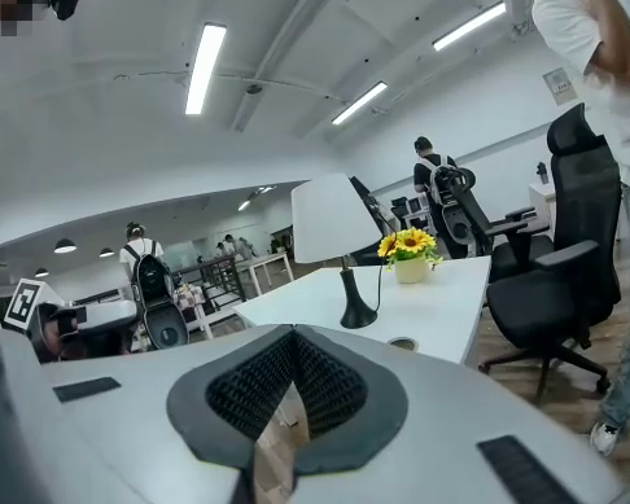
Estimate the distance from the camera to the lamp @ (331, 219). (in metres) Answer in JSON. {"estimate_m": 0.41}
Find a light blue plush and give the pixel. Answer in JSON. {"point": null}
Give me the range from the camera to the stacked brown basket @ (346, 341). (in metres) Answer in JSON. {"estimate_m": null}
